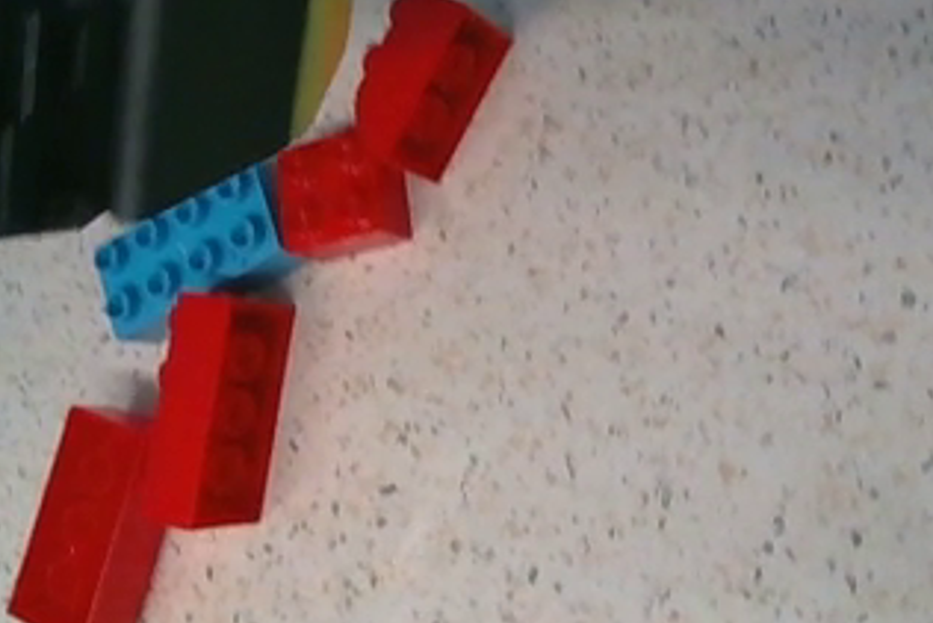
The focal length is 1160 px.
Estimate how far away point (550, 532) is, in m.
0.300
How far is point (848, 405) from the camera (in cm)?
27.7
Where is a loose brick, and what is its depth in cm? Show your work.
Pixel: (222, 397)
Edges: (196, 530), (234, 297)
Size in pixels = sqrt((234 - 196)^2 + (530 - 297)^2) = 236 px
Physical size: about 6.3 cm
Distance from the camera = focal length * physical size / size in pixels = 1160 * 6.3 / 236 = 31.0 cm
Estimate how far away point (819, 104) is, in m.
0.295
